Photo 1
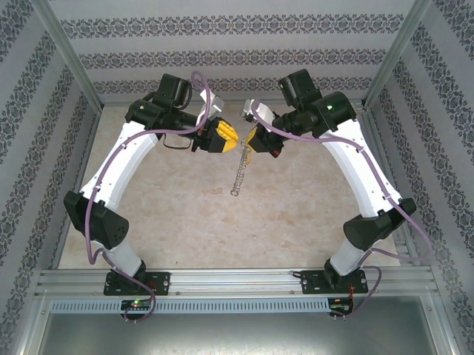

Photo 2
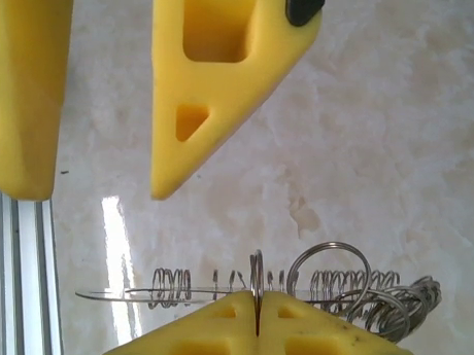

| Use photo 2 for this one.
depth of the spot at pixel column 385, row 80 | 47 cm |
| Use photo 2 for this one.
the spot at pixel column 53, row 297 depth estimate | 45 cm |
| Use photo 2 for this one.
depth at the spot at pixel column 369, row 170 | 44 cm |
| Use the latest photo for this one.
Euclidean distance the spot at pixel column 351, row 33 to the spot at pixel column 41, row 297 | 48 cm |
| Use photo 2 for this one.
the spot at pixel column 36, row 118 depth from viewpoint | 7 cm |
